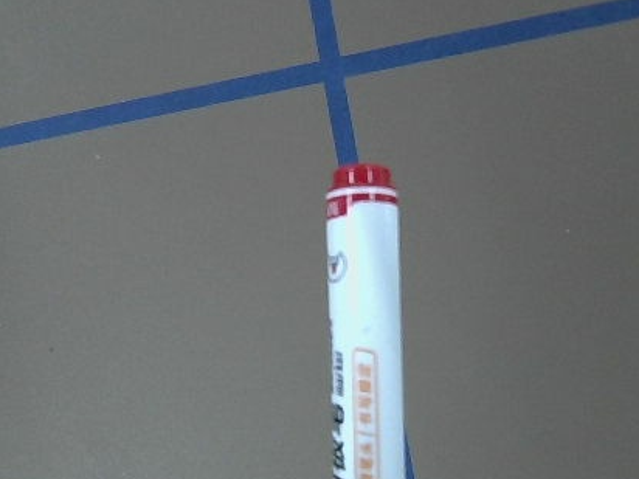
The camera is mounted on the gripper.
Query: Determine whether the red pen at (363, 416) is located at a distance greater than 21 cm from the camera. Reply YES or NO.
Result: NO
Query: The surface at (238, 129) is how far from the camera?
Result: 36.2 cm
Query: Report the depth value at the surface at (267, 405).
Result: 37.1 cm
